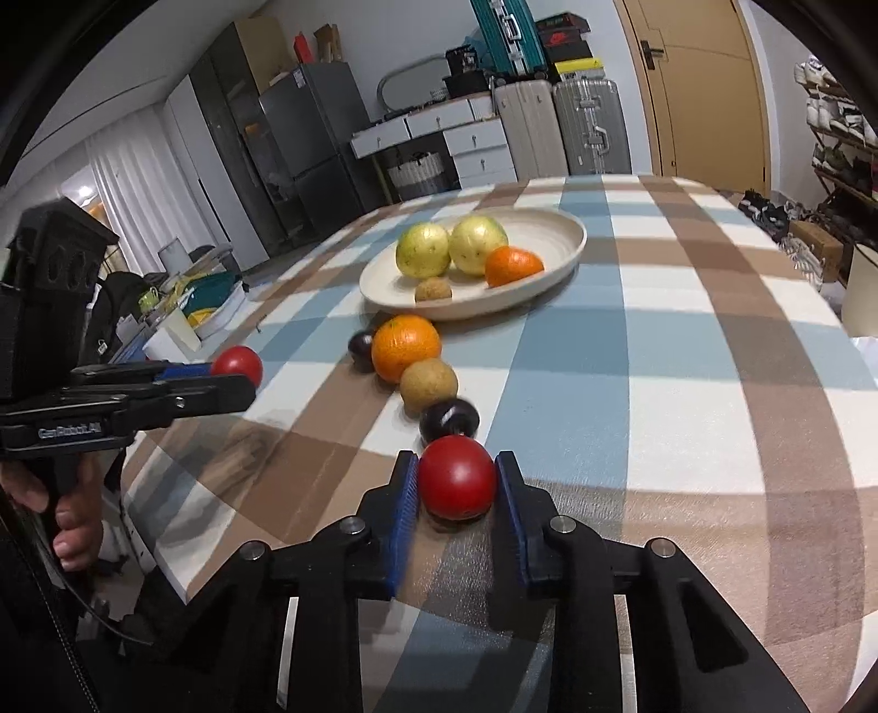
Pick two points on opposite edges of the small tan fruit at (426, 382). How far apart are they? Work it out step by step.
Physical size ≈ 2.8 cm
Edges: (401, 395), (453, 370)
Size in pixels = √((453 - 401)² + (395 - 370)²) = 58 px
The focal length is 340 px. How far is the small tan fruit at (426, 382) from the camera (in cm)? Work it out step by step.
Depth = focal length · physical size / size in pixels = 340 · 2.8 / 58 = 16.4 cm
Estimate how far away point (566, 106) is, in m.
1.19
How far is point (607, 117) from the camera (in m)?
1.14
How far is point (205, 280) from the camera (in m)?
0.75
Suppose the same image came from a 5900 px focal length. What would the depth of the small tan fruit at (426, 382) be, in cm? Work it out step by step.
Depth = focal length · physical size / size in pixels = 5900 · 2.8 / 58 = 284.8 cm
